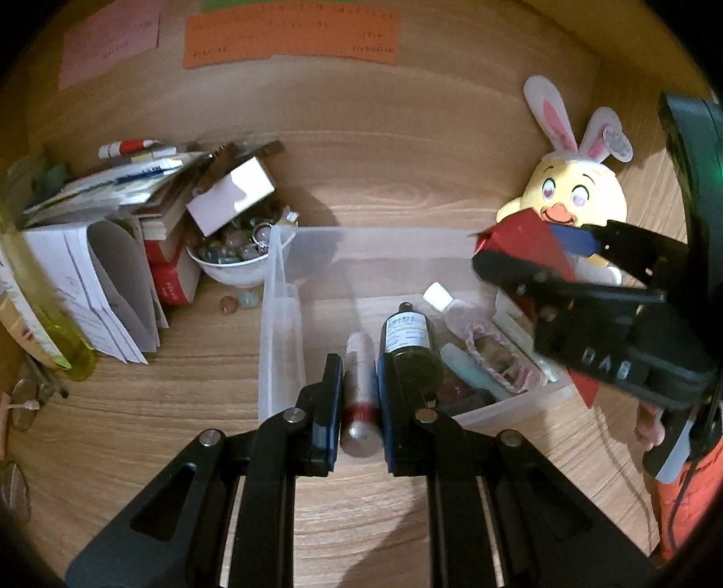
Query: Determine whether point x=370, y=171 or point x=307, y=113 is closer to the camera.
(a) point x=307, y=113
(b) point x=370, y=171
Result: (a)
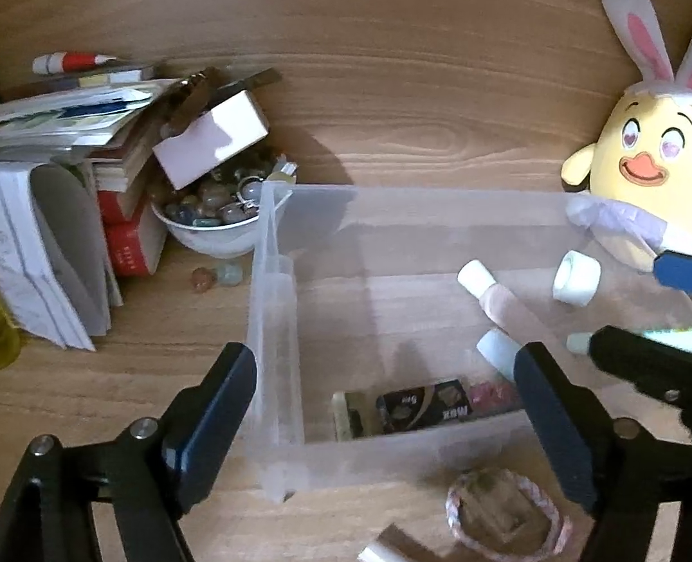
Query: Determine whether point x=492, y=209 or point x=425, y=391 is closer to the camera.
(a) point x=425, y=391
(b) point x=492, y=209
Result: (a)
